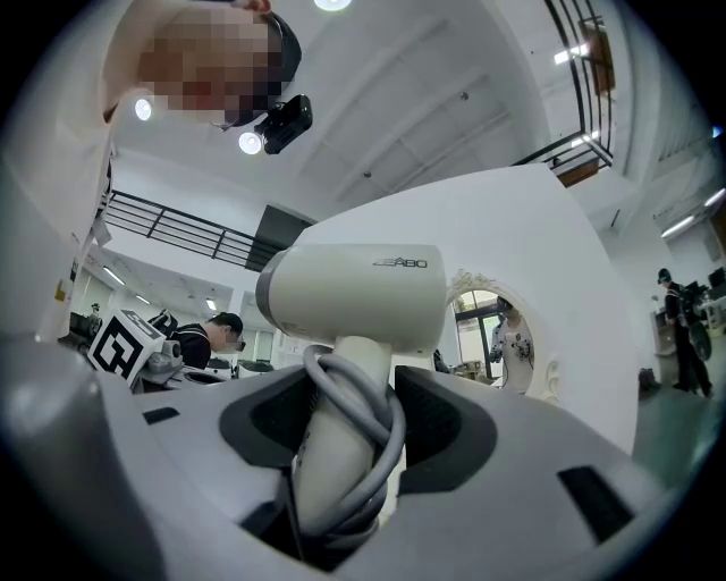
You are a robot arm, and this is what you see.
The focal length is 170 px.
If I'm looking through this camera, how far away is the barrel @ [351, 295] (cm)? 8.7
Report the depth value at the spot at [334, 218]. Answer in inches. 90.9
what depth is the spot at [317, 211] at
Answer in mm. 4630
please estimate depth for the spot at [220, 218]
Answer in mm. 3092
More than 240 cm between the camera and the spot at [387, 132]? yes
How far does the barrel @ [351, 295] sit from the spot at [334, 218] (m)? 2.446
